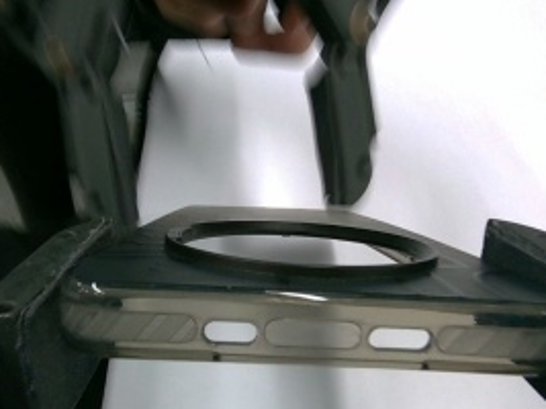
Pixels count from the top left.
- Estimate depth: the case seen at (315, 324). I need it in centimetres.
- roughly 6.7 centimetres
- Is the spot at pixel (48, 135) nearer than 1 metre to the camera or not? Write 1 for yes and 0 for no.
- 1
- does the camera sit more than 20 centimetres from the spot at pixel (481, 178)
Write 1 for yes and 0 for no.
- 1
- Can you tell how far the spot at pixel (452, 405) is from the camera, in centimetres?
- roughly 18.0 centimetres
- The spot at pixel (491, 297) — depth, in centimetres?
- roughly 7.0 centimetres
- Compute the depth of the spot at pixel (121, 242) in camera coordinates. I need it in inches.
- roughly 3.7 inches
